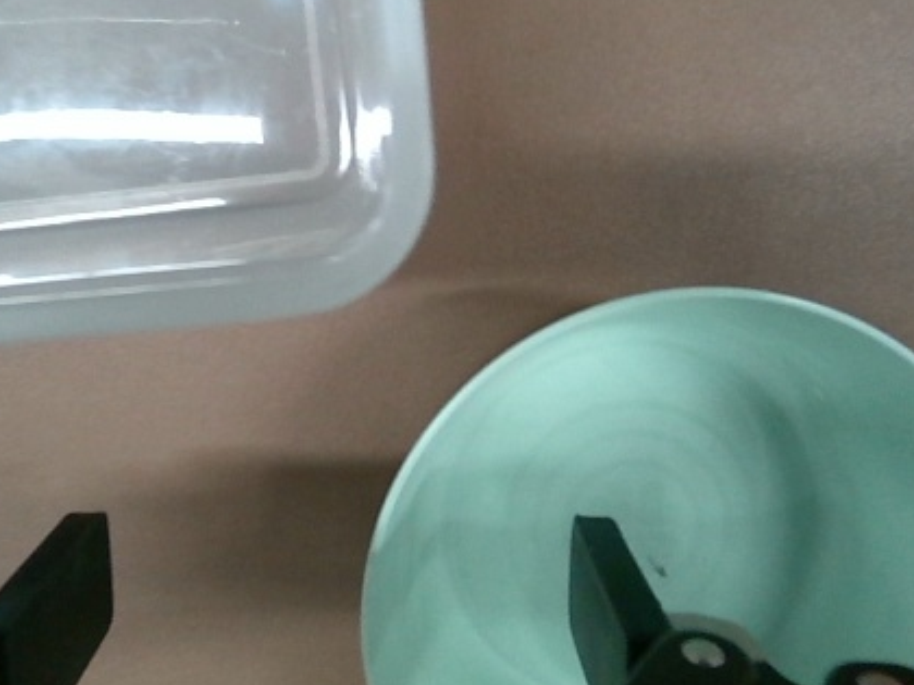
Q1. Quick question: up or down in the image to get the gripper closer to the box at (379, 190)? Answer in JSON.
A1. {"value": "up"}

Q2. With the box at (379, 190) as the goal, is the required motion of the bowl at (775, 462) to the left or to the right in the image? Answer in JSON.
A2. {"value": "left"}

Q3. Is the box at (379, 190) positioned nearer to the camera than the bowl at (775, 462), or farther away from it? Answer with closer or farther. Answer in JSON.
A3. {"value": "closer"}

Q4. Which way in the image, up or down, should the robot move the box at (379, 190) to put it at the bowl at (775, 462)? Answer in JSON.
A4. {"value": "down"}

